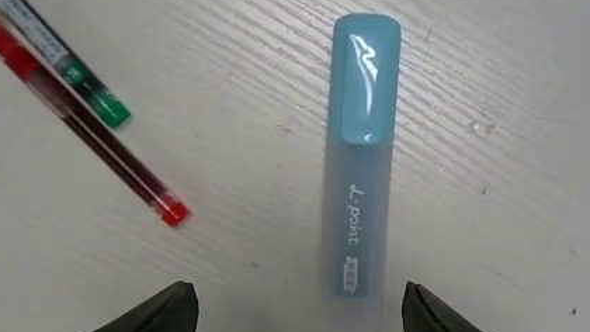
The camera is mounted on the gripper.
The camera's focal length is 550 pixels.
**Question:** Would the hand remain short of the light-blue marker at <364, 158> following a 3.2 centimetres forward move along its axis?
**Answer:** Yes

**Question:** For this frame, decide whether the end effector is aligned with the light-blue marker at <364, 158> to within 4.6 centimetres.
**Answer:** Yes

